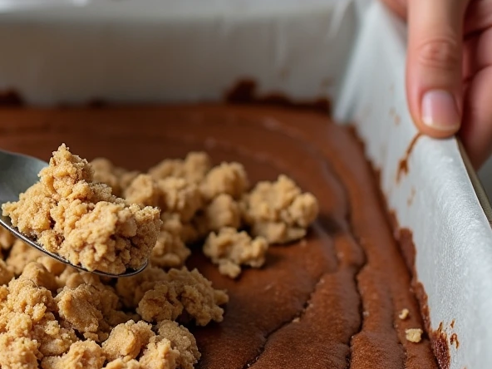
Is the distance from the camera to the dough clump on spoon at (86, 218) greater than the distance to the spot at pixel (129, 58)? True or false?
False.

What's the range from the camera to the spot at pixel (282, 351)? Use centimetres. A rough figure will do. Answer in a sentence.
The distance between the lens and the spot at pixel (282, 351) is 44 centimetres.

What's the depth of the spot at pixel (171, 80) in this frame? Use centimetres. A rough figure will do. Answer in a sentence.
Along the camera's viewing axis, the spot at pixel (171, 80) is 58 centimetres out.

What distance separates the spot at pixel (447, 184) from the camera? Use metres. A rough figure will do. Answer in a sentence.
Measured from the camera, the spot at pixel (447, 184) is 0.46 metres away.

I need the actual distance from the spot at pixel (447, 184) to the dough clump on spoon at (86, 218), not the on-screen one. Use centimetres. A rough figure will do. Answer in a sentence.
The real-world distance between the spot at pixel (447, 184) and the dough clump on spoon at (86, 218) is approximately 12 centimetres.

